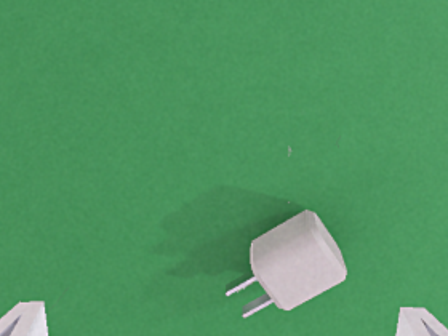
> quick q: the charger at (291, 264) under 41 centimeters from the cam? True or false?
True.
